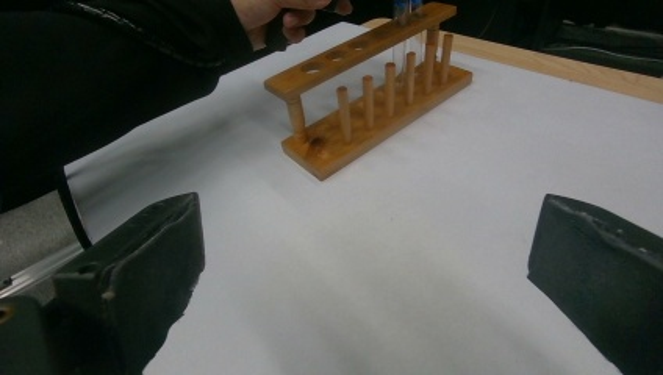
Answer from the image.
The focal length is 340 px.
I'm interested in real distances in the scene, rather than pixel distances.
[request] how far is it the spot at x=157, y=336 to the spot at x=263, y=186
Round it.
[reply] roughly 27 cm
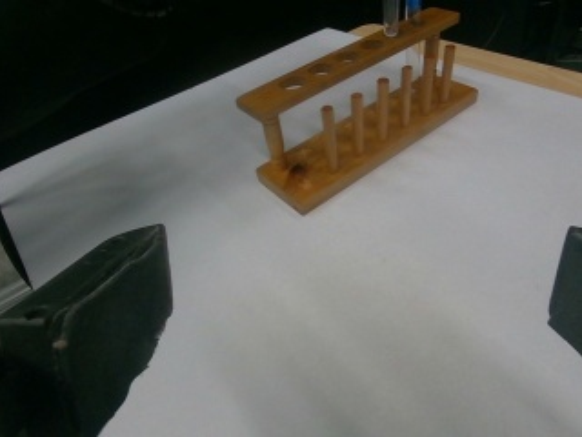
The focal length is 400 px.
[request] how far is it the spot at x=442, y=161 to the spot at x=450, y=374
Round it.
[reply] roughly 20 cm
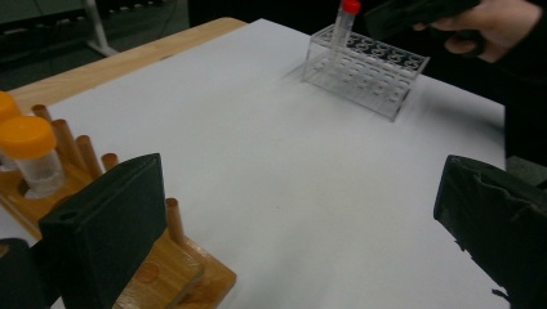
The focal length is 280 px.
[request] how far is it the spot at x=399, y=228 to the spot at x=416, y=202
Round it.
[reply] roughly 4 cm
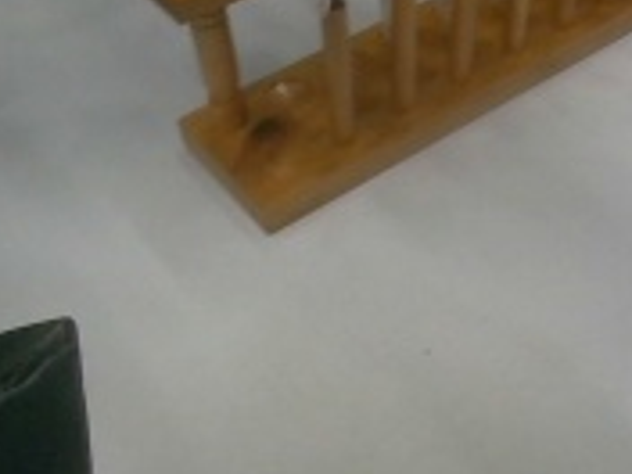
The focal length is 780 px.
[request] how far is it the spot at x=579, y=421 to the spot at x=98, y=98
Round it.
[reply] roughly 26 cm
